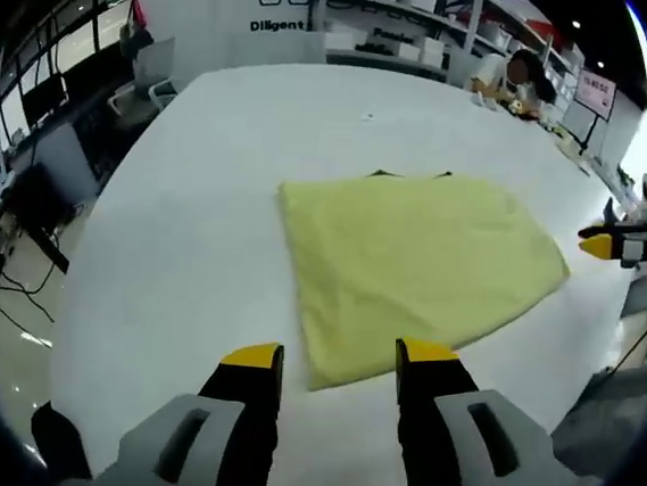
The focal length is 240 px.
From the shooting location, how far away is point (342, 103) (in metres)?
0.467

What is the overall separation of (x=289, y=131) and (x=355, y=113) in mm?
162

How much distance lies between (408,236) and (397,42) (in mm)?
2459

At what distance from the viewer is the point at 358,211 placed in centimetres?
24.8

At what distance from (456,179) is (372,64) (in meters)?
2.436

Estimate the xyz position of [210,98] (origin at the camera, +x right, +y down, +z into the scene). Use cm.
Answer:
(-28.1, -35.4, 47.0)

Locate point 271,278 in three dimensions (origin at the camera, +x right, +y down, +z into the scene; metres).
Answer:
(-0.044, 0.030, 0.199)

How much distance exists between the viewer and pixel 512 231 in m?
0.259

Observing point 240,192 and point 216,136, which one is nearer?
point 240,192

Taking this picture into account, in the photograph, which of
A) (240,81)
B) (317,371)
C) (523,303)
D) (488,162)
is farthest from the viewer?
(240,81)

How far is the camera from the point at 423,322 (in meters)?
0.181

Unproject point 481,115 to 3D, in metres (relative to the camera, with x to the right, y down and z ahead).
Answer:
(0.555, -0.444, 0.625)

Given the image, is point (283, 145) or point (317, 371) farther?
point (283, 145)

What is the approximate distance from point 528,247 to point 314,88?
1.918ft

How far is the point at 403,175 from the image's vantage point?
30.5 cm

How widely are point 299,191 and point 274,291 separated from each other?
0.120 meters

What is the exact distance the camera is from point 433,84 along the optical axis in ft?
2.651

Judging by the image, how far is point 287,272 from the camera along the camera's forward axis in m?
0.203

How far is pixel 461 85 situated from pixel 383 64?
1.086 m

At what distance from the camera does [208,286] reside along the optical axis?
0.188 m

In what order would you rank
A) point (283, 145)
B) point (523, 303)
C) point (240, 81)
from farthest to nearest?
1. point (240, 81)
2. point (283, 145)
3. point (523, 303)

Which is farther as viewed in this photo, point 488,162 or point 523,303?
point 488,162

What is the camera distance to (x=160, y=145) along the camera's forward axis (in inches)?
12.94
